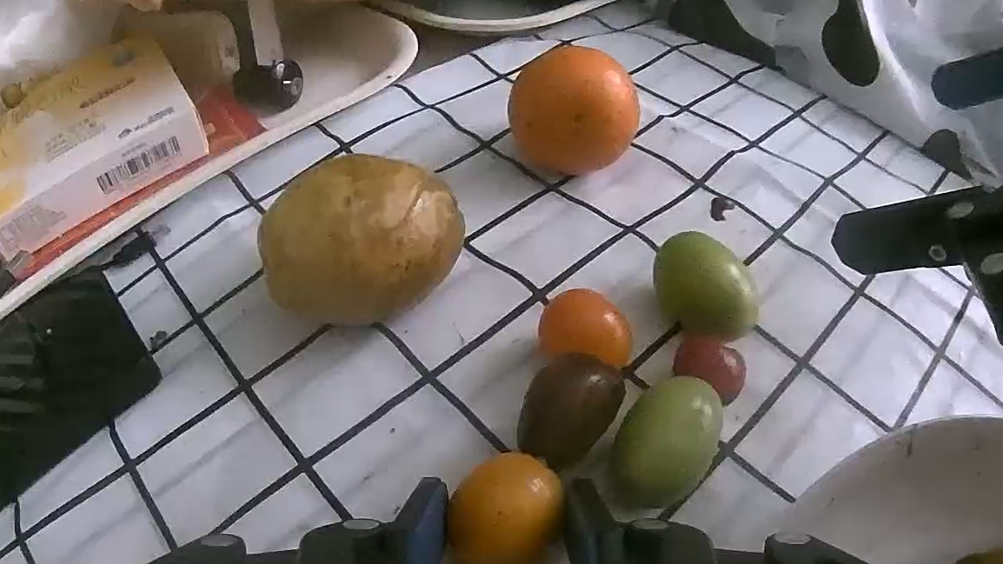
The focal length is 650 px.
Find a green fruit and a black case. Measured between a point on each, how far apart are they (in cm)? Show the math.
Green fruit: pixel (707, 291), depth ≈ 19.3 cm
Black case: pixel (65, 361), depth ≈ 19.1 cm
Gap across the image ≈ 22.0 cm
Depth gap = 19.3 - 19.1 = 0.2 cm
Distance = √(gap across the image² + depth gap²) = √(22.0² + 0.2²) = 22.0 cm
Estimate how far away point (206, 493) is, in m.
0.172
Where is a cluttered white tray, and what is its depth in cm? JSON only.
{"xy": [349, 52], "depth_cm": 31.1}
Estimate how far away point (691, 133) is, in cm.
27.4
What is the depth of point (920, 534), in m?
0.148
